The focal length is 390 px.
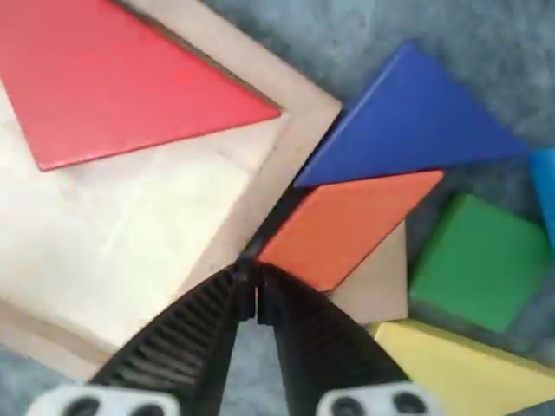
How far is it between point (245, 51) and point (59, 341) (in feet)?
0.362

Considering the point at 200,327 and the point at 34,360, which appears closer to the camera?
the point at 200,327

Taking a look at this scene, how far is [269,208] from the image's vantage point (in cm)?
11.0

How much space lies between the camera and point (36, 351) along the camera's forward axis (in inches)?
5.05

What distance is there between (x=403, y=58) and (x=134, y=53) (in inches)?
2.59

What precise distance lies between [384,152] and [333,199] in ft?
0.061

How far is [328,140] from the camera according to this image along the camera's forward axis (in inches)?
4.08

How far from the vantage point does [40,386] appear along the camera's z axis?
14.0 cm

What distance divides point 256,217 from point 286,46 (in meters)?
0.046

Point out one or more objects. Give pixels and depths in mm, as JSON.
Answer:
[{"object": "green square", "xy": [477, 260], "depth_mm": 116}, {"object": "orange parallelogram", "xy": [347, 225], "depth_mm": 112}, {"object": "yellow triangle", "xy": [460, 368], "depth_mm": 122}, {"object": "blue triangle", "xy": [408, 117], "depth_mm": 100}]

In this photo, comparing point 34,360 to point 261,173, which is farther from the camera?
point 34,360

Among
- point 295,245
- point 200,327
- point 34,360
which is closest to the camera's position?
point 200,327

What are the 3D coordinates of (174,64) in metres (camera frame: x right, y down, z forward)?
(-0.027, -0.035, 0.097)

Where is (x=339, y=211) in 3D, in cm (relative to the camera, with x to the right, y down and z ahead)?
(1.5, 0.1, 11.0)

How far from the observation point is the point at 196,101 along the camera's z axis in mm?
100

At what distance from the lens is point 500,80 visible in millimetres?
105

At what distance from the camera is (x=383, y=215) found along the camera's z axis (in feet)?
0.362

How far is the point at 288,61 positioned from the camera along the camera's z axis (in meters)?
0.103
